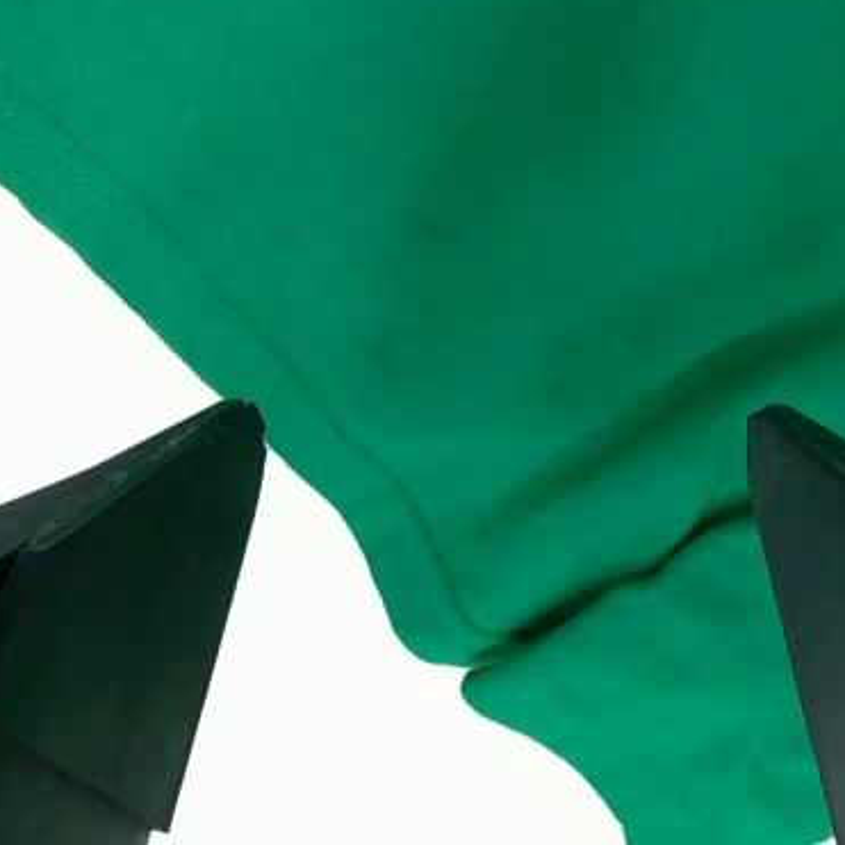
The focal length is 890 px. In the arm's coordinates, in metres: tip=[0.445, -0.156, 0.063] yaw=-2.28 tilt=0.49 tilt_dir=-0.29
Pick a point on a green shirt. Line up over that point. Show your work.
Green shirt: at (552, 208)
Spot straight below the gripper: (555, 292)
Error right in the image ≈ -0.001 m
Error up in the image ≈ 0.019 m
Image right, in the arm's axes = (cos(yaw), sin(yaw)) = (cos(-2.28), sin(-2.28)) = (-0.651, -0.759)
Image up, in the arm's axes = (-sin(yaw), cos(yaw)) = (0.759, -0.651)
Move = error right * image right + error up * image up = -0.001 * (-0.651, -0.759) + 0.019 * (0.759, -0.651) = (0.015, -0.012) m
Target = tip + move = (0.445, -0.156) + (0.015, -0.012) = (0.460, -0.168) m
Length of the move = sqrt(0.015^2 + (-0.012)^2) = 0.019 m
Lined up to begin with (within 0.02 m)? 0.019 < 0.02, so yes
